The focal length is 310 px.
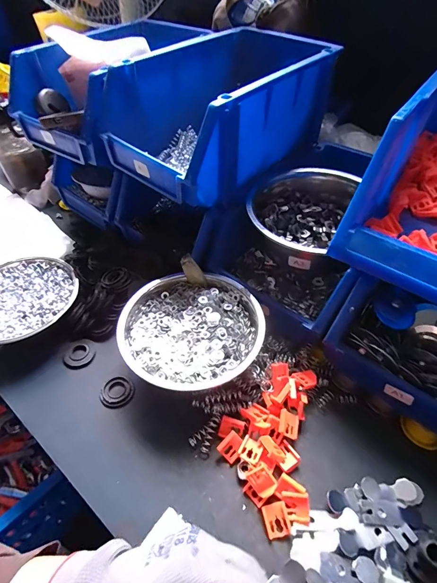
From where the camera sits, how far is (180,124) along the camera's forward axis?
55.4 centimetres

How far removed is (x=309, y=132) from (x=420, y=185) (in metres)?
0.212

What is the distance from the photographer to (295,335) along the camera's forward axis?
1.511ft

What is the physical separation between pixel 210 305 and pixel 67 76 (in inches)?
18.79

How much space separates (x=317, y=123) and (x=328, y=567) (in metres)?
0.619

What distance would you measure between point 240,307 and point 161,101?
0.358 meters

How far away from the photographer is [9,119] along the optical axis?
66.8cm

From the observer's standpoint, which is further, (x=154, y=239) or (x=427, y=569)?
(x=154, y=239)

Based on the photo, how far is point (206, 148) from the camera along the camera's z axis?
374 mm

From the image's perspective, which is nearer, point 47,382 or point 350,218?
point 350,218

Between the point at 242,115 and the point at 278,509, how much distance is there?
44.9cm

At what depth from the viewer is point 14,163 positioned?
0.770 meters

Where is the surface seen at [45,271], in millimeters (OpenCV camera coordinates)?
(-289, -33, 527)

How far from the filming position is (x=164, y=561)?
20.7 centimetres

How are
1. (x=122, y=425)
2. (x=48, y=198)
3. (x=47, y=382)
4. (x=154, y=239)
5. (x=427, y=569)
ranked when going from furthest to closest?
(x=48, y=198) > (x=154, y=239) > (x=47, y=382) > (x=122, y=425) > (x=427, y=569)

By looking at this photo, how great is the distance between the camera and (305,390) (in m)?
0.416

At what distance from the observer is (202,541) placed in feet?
0.723

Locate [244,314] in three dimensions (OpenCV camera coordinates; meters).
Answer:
(0.036, 0.033, 0.442)

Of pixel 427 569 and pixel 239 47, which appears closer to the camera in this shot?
pixel 427 569

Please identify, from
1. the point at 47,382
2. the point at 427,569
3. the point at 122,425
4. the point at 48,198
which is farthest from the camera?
the point at 48,198

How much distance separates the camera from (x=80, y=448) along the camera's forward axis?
0.381m

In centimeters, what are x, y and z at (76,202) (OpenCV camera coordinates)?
(-28.8, -18.1, 64.1)

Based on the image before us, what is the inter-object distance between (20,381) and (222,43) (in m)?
0.633
